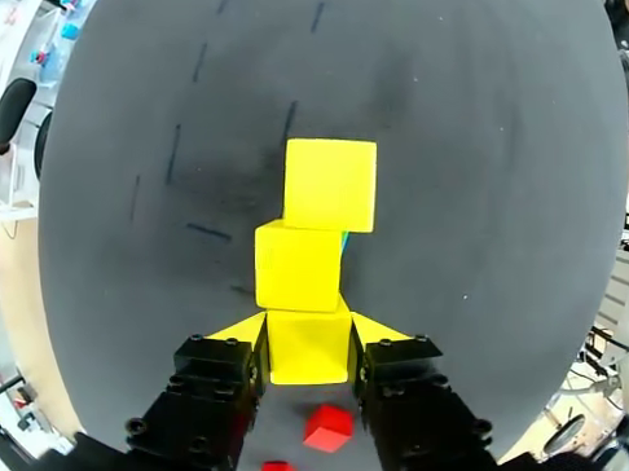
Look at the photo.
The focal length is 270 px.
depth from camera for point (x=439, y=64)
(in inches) 6.1 inches.
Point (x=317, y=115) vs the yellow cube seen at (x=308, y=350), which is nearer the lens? The yellow cube seen at (x=308, y=350).
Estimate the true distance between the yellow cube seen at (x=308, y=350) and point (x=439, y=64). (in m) 0.199 metres.
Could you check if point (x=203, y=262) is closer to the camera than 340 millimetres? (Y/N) Y.
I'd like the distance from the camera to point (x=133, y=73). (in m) 0.171 metres.
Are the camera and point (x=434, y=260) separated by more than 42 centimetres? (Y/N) N.
